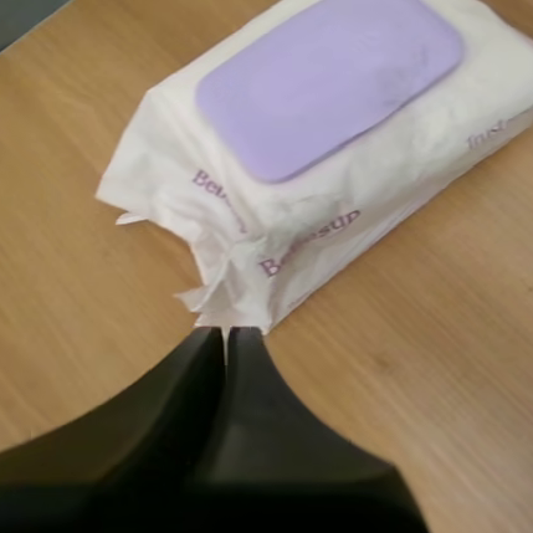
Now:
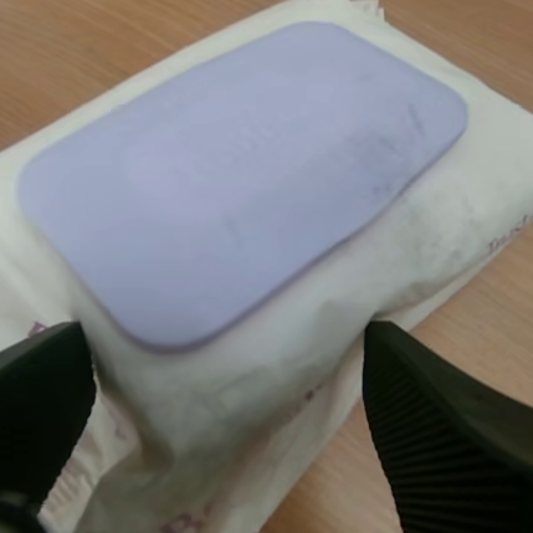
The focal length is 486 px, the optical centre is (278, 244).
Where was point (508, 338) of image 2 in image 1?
[497, 208]
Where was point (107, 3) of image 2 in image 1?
out of view
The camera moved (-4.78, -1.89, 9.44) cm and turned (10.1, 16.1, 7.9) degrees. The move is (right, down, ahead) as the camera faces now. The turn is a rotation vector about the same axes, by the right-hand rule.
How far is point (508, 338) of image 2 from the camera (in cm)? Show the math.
Match in image 1: (497, 208)
Lens distortion: small
Without the rotation = (497, 208) rotated by (-10.1, -16.1, -7.9) degrees = (347, 275)
Parallax in x = 347 − 508 = -161 px
Pixels from centre = 347 − 278 = 69 px
Depth = (focal length × move right − pixels from centre × move ahead) / parallax = (486 × (-4.78) − 69 × 9.44) / (-161) = (-2323.08 − 651.36) / (-161) = -2974.44 / (-161) = 18.5 cm
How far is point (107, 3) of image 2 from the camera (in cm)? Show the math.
Match in image 1: out of view, so can't triangulate
Depth ≈ 26.1 cm
